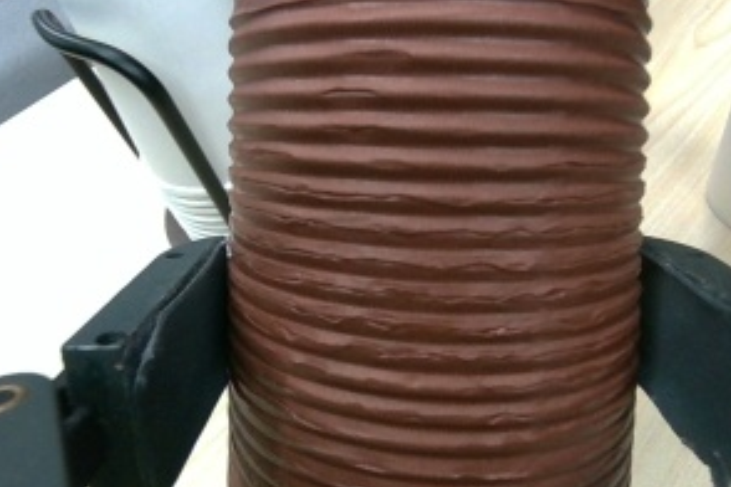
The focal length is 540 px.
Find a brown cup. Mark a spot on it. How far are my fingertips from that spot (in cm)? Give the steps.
Where the fingertips would meet: at (431, 265), depth ≈ 11.4 cm
Brown cup: at (436, 239), depth ≈ 6.3 cm
Forward = object depth − fingertip depth = 6.3 − 11.4 = -5.1 cm
Right of the fingertips ≈ -0.4 cm
Down from the fingertips ≈ -0.6 cm
Straight-line distance = √(forward² + right² + down²) = √((-5.1)² + (-0.4)² + (-0.6)²) = 5.2 cm
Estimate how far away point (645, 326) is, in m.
0.08
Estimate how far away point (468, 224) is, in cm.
6.3
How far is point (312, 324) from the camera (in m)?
0.07
